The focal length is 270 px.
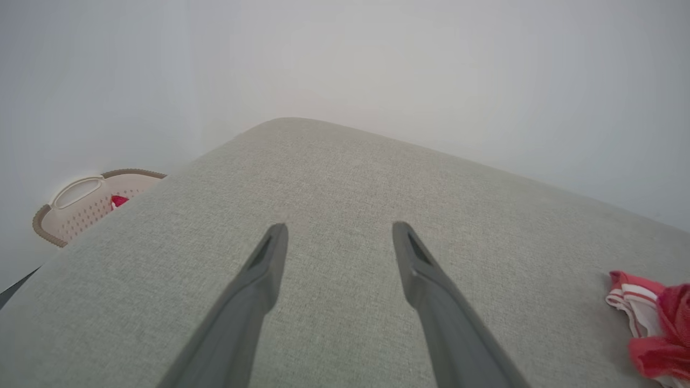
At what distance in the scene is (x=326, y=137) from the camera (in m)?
0.456

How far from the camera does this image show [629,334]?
20.6 cm

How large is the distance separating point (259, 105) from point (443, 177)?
1.859ft

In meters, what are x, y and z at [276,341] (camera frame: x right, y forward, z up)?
(-0.045, 0.183, -0.107)

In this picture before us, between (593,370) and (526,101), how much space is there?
54.1cm

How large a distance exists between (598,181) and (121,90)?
1.158 m

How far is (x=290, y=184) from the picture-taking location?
1.068 ft

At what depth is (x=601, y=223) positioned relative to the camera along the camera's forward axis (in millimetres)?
322

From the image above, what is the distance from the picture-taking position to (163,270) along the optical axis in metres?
0.212

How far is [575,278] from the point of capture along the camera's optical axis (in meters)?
0.247

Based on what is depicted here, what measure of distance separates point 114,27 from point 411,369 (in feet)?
2.664

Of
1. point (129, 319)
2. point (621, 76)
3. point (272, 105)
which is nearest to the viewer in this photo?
point (129, 319)

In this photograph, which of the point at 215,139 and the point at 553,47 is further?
the point at 215,139

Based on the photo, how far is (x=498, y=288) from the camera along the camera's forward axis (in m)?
0.233

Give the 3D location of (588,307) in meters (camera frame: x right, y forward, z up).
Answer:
(0.218, 0.224, -0.106)

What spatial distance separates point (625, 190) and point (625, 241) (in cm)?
45.5

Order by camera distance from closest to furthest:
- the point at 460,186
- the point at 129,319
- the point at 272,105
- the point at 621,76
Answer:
the point at 129,319
the point at 460,186
the point at 621,76
the point at 272,105

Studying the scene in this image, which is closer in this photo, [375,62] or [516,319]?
[516,319]

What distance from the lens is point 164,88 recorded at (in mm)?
717

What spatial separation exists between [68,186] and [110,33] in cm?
36.3

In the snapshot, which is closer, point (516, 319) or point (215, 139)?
point (516, 319)

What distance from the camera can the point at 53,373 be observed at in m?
0.145

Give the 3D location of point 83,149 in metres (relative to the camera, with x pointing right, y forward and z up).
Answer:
(-0.603, 0.601, 0.089)
